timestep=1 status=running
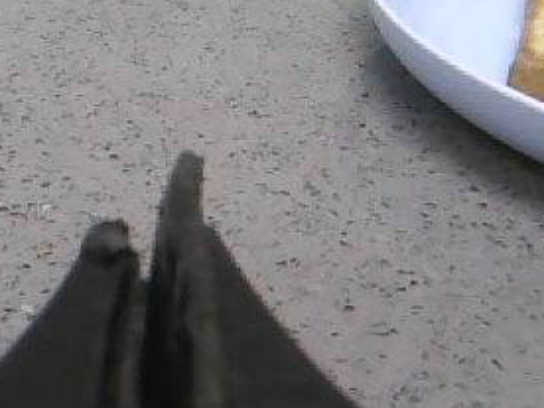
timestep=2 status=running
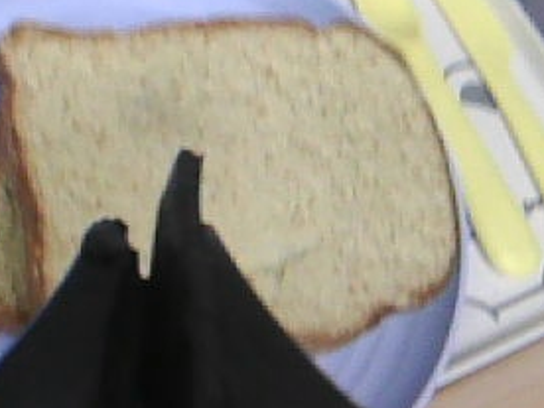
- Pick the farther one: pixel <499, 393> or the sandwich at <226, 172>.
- Pixel <499, 393>.
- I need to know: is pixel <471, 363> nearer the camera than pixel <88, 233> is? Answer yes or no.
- No.
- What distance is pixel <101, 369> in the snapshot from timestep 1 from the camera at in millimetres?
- About 80 millimetres.
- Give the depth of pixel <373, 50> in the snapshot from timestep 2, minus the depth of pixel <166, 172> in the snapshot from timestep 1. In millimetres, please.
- 64 millimetres.
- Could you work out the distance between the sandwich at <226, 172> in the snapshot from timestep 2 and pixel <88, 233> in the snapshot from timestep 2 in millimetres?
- About 181 millimetres.
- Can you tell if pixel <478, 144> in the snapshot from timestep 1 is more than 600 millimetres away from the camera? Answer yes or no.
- No.
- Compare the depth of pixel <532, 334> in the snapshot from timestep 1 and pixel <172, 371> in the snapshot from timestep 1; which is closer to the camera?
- Pixel <172, 371> in the snapshot from timestep 1.
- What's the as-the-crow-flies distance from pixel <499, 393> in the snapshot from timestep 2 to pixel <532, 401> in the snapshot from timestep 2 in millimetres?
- About 12 millimetres.
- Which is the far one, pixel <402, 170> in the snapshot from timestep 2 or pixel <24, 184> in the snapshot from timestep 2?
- Pixel <402, 170> in the snapshot from timestep 2.
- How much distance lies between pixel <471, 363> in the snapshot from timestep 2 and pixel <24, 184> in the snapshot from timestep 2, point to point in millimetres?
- About 171 millimetres.
